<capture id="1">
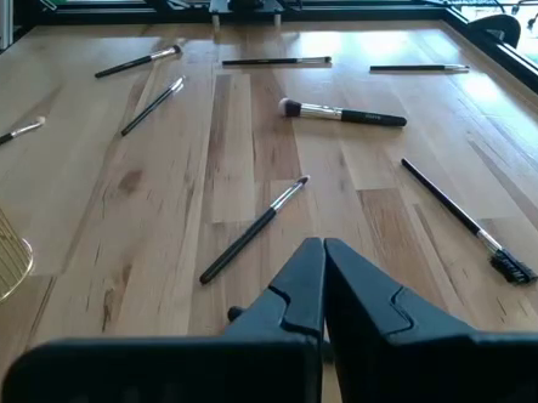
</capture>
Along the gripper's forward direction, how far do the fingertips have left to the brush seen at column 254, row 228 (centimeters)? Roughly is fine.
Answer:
18 cm
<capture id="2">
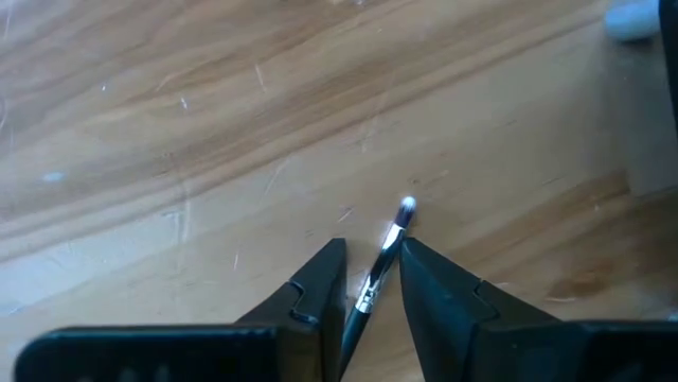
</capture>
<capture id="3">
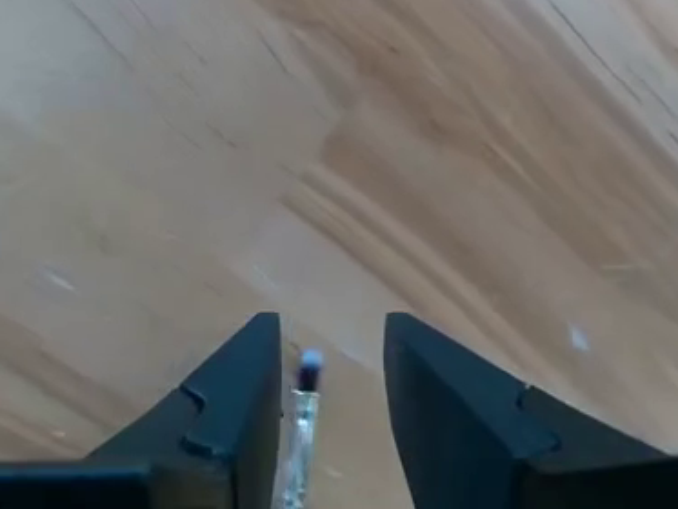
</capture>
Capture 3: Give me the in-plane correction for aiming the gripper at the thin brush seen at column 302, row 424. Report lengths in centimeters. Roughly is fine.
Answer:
left by 1 cm / down by 3 cm
